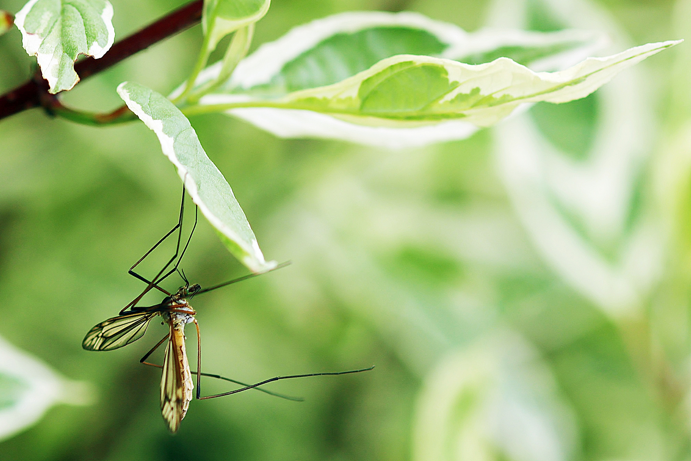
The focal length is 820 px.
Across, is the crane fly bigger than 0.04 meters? no
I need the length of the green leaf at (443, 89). 0.059 meters
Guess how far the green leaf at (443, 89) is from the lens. 0.098 meters
